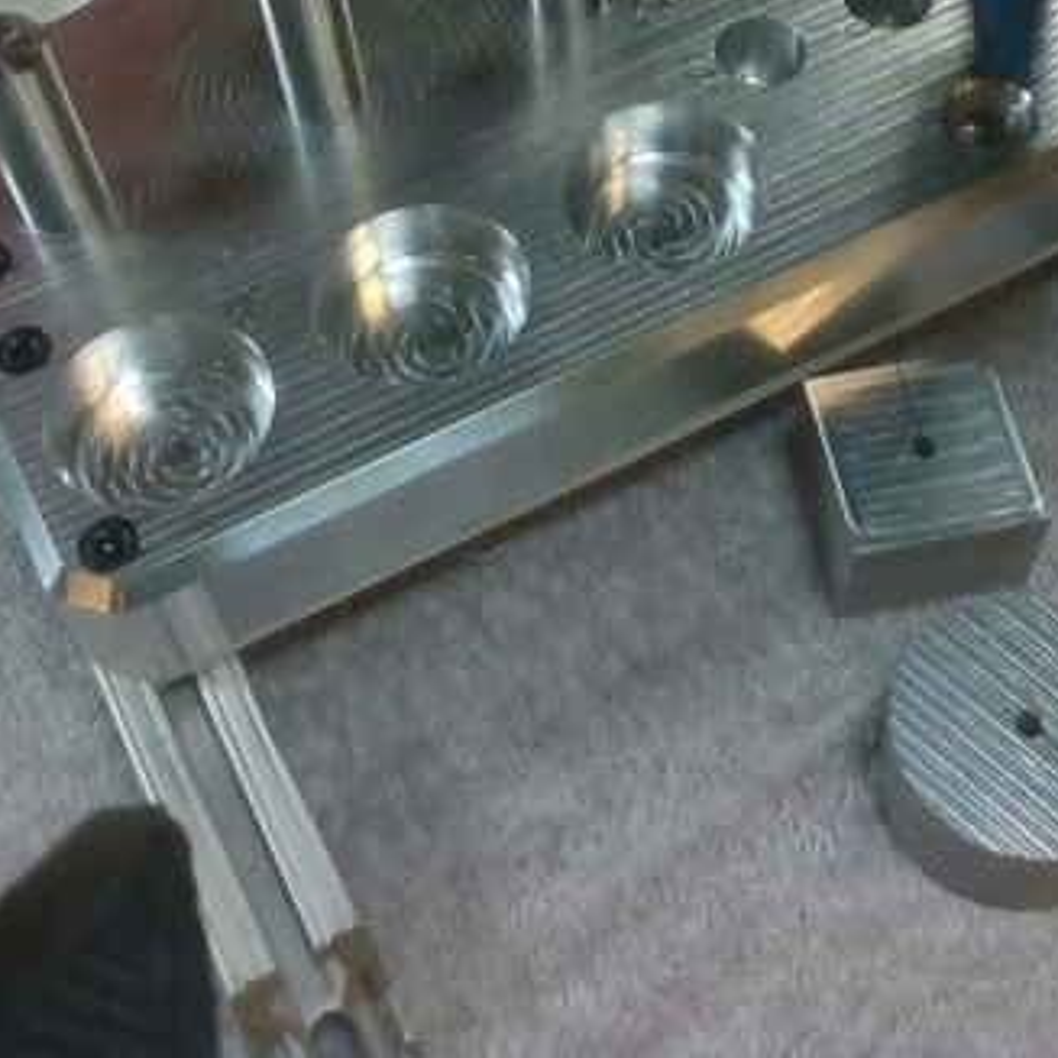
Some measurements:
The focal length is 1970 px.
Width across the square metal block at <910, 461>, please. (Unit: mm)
Maybe 43 mm.

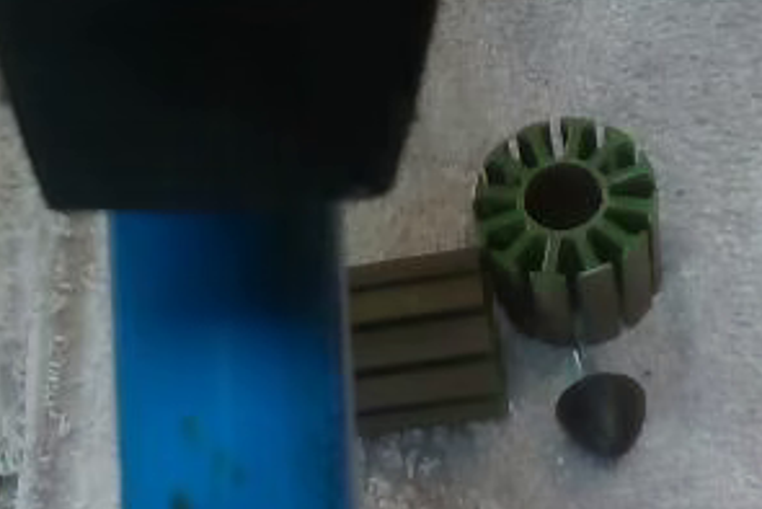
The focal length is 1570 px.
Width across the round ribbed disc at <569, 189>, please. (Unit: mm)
Maybe 38 mm.

